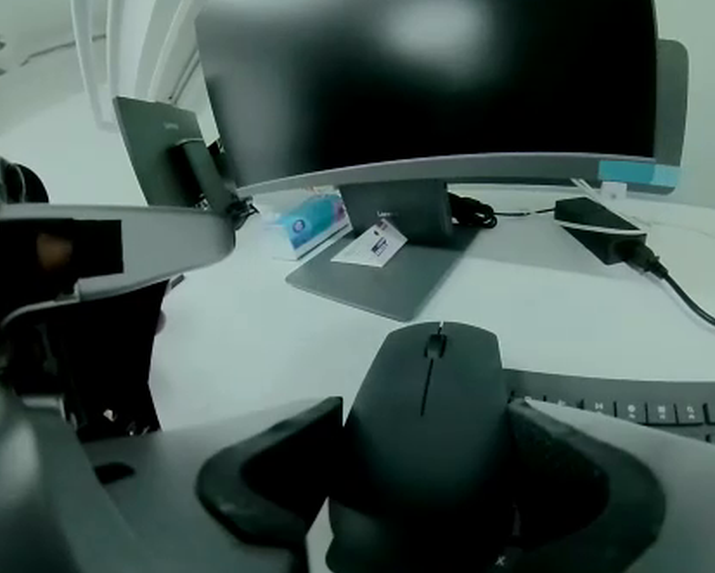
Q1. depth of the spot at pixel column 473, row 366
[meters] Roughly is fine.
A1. 0.11 m

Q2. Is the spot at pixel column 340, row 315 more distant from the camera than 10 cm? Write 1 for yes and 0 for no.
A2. 1

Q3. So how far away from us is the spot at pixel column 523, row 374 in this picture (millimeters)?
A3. 126 mm

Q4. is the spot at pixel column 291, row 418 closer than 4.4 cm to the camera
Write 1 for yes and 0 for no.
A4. 0

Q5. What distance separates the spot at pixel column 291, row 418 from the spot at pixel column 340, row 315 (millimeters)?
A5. 183 mm

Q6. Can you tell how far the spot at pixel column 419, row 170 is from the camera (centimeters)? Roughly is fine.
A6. 19 cm

